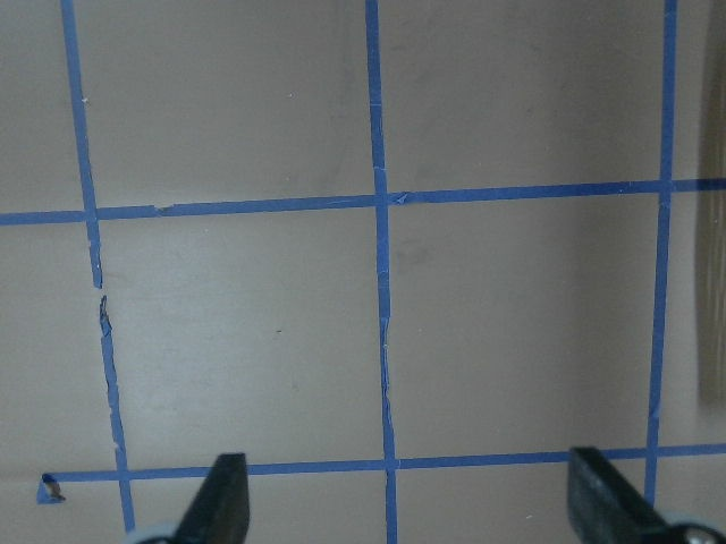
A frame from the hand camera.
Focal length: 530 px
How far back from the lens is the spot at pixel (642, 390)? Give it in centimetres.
47.1 centimetres.

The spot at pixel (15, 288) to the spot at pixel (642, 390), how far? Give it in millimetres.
559 millimetres.

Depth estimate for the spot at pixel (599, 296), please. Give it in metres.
0.457 metres.

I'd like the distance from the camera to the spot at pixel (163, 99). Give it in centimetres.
42.9 centimetres.

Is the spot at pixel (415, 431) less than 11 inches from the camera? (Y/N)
N.

